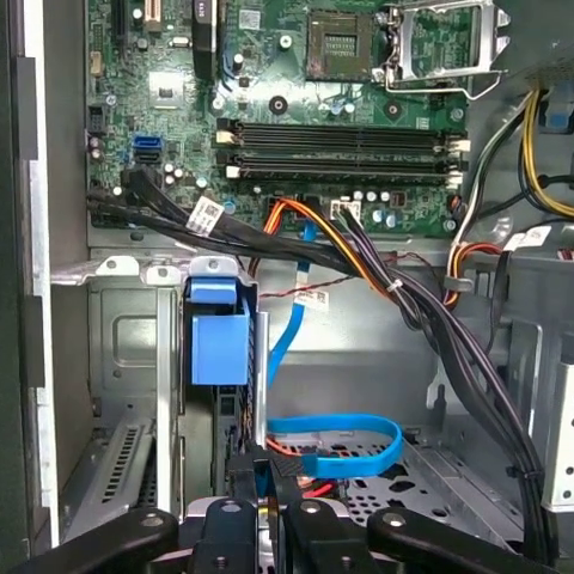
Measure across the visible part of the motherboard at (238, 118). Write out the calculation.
Real size ≈ 24.4 cm
Edge pixels: (87, 118), (465, 118)
Apparent size = 465 - 87 = 378 px
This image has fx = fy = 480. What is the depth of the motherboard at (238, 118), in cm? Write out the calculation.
Distance = focal length * real size / apparent size = 480 * 24.4 / 378 = 31.0 cm
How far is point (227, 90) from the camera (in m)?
0.300
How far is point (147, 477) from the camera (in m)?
0.263
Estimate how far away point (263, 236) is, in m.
0.244
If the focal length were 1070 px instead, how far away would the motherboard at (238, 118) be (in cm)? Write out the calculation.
Distance = focal length * real size / apparent size = 1070 * 24.4 / 378 = 69.1 cm
